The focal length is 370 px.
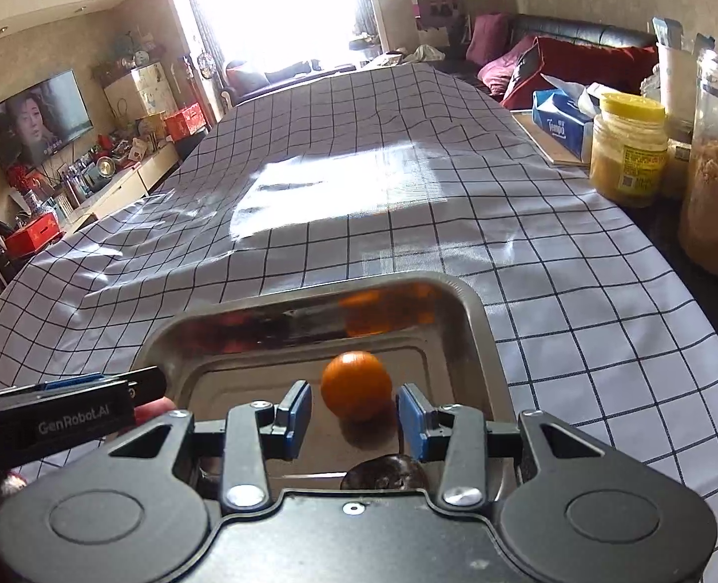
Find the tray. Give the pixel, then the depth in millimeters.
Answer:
(489,341), 198 millimeters

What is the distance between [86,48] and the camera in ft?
8.08

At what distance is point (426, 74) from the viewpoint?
0.61m

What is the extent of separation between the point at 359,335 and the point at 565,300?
0.509ft

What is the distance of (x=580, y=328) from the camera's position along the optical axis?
0.23 metres

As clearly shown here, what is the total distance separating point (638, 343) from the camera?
20.2cm

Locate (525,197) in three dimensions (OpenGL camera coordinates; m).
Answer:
(0.172, 0.098, -0.348)

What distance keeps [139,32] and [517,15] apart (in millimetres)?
3970

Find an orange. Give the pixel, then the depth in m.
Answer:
(357, 389), 0.174 m

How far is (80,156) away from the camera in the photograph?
2711 mm

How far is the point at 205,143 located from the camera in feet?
2.21

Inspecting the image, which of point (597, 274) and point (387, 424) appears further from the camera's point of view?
point (597, 274)

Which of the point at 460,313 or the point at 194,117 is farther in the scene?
the point at 194,117

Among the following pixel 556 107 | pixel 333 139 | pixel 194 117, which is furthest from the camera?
pixel 194 117

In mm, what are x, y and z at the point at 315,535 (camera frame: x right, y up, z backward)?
(-6, -37, -47)

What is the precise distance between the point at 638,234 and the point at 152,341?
434mm

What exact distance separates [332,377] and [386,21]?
4163 mm

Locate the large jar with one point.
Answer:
(715,172)

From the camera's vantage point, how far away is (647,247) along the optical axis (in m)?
0.26

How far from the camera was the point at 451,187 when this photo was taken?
1.227 ft
